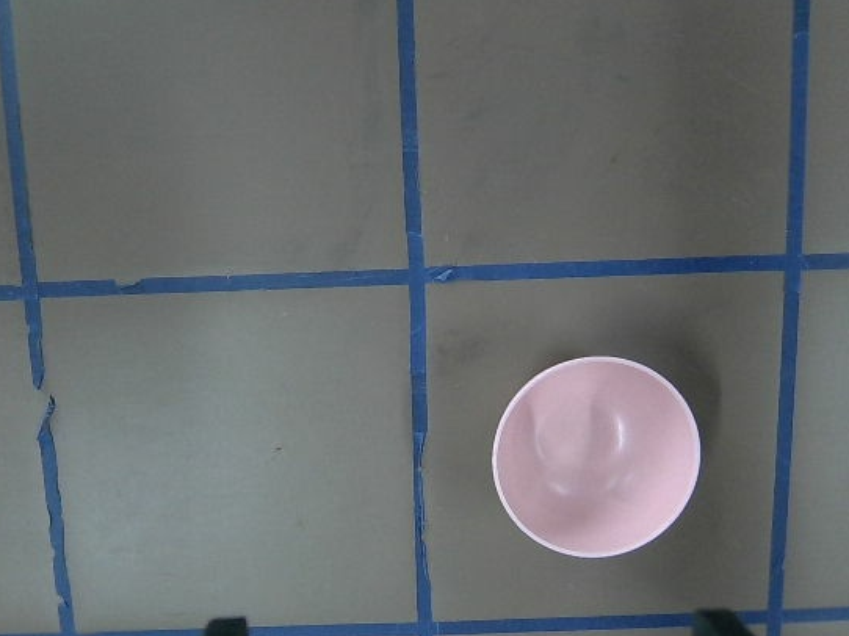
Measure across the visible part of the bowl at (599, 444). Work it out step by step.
Physical span ≈ 11.8 cm
Opposite edges: (596, 356), (596, 556)
Span in pixels = 556 - 356 = 200 px
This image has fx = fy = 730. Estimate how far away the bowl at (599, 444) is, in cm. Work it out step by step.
Depth = focal length × physical span / span in pixels = 730 × 11.8 / 200 = 43.1 cm
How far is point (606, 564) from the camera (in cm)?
48.7
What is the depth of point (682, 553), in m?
0.485
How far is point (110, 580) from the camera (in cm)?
48.7
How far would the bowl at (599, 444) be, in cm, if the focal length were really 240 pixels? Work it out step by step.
Depth = focal length × physical span / span in pixels = 240 × 11.8 / 200 = 14.2 cm
